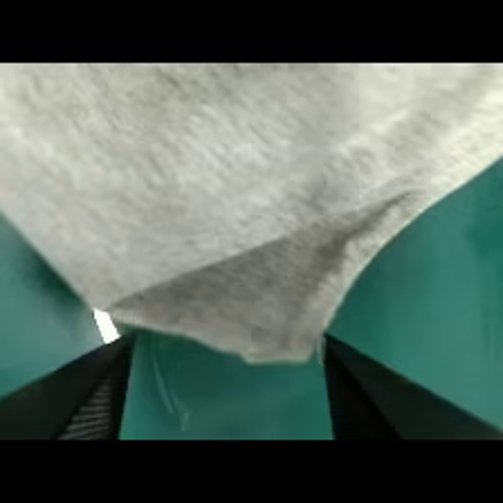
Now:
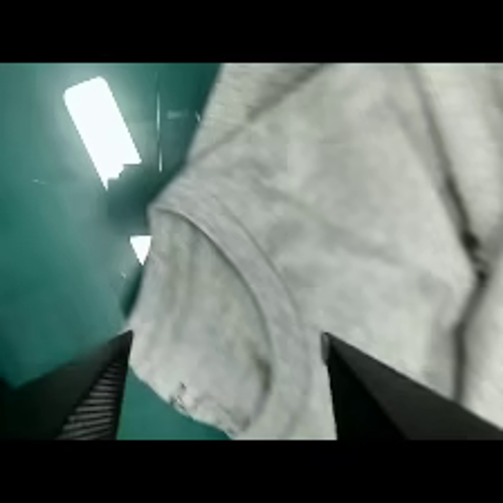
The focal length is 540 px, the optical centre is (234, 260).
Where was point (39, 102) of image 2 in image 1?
out of view
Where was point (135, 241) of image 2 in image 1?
out of view
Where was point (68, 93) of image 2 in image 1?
out of view
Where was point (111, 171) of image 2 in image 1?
out of view
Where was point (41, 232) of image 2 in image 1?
out of view
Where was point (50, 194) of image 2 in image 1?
out of view
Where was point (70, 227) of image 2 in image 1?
out of view
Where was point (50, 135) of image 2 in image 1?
out of view
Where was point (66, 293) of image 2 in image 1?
out of view
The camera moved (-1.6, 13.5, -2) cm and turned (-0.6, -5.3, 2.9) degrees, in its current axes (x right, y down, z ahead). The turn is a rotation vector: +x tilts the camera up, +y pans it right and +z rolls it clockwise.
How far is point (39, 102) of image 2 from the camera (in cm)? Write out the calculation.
Same point in image 1: out of view, so can't triangulate
Depth ≈ 24.3 cm
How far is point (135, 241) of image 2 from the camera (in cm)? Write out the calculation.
Same point in image 1: out of view, so can't triangulate
Depth ≈ 26.6 cm
